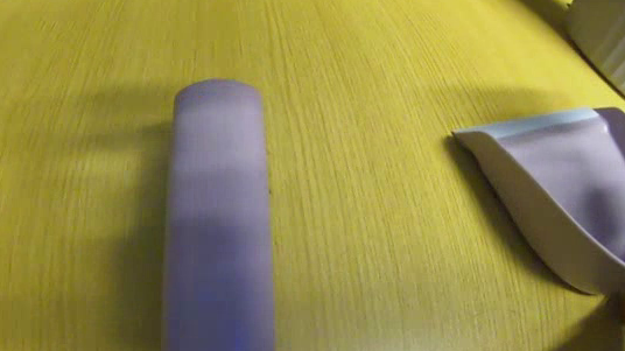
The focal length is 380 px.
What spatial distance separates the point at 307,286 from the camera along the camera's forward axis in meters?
0.167

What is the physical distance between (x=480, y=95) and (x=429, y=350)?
0.202 meters

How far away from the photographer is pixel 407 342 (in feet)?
0.533

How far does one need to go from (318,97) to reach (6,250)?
0.202m

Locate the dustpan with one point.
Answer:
[583, 205]

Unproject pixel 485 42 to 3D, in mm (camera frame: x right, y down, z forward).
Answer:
(168, -138, 301)

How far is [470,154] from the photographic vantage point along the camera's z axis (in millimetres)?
230

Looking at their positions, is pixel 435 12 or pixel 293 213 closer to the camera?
pixel 293 213

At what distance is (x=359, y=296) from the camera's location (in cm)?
16.9

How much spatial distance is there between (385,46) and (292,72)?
0.084m

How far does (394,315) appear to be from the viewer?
0.168 meters

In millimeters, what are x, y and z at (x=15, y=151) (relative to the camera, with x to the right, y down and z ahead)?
(-168, -21, 165)

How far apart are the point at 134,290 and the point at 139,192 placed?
2.21 inches

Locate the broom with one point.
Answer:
[217,246]

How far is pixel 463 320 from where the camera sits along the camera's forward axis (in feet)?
0.569

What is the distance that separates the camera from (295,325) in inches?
6.18

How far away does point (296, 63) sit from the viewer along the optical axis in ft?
0.769

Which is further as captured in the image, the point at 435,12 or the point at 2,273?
the point at 435,12

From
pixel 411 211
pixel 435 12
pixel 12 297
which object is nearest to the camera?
pixel 12 297
